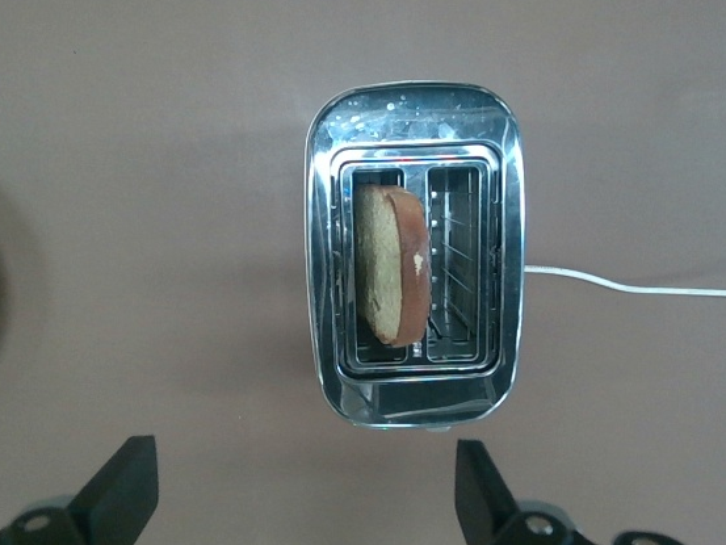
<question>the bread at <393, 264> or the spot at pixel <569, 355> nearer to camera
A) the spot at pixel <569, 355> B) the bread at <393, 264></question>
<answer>B) the bread at <393, 264></answer>
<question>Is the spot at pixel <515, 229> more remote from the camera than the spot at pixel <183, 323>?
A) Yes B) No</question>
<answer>B) No</answer>
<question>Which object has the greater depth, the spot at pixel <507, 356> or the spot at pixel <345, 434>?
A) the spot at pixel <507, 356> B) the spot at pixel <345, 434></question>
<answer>B) the spot at pixel <345, 434></answer>
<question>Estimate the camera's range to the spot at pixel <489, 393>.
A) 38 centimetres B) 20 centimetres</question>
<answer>A) 38 centimetres</answer>
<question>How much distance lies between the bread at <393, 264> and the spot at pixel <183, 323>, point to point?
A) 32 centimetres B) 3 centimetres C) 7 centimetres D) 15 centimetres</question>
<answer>A) 32 centimetres</answer>
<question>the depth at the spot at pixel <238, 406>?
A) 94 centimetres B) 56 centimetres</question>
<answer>B) 56 centimetres</answer>
